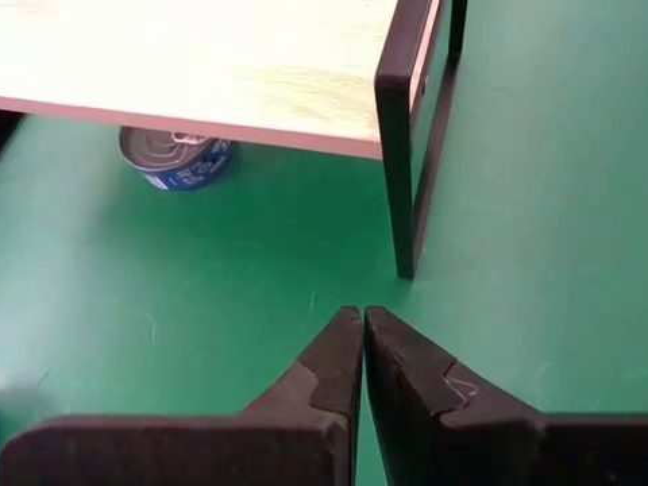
Q1. Which object has the greater depth, the spot at pixel [498, 42] or the spot at pixel [424, 392]?
A1. The spot at pixel [498, 42].

Q2. From this vantage point, how far off is the spot at pixel [459, 22]? Round it.
A2. Roughly 33 cm.

Q3. Can you see whether the spot at pixel [212, 335] or the spot at pixel [388, 69] is farther from the camera?
A3. The spot at pixel [212, 335].

Q4. Could you estimate how far the spot at pixel [496, 367] is from the camera? Round it.
A4. Roughly 26 cm.

Q5. Compute the depth of the spot at pixel [386, 120] in camera coordinates. Round it.
A5. Roughly 14 cm.

